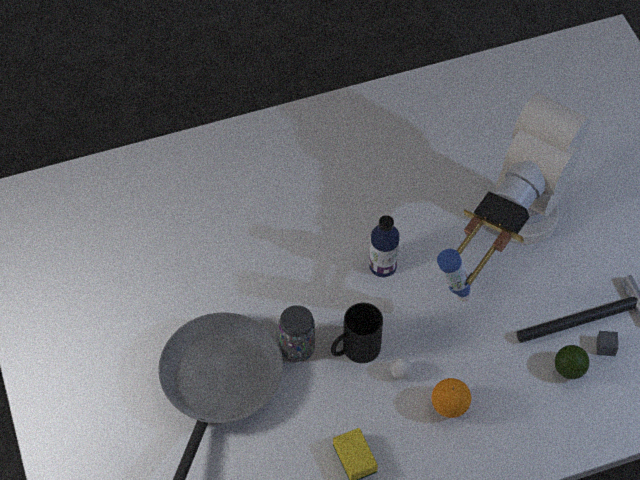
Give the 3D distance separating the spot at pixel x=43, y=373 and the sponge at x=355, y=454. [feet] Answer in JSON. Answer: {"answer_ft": 2.1}
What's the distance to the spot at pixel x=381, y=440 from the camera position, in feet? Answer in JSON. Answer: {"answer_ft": 8.0}
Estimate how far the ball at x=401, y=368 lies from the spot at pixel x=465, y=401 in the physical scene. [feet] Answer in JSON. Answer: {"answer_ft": 0.5}
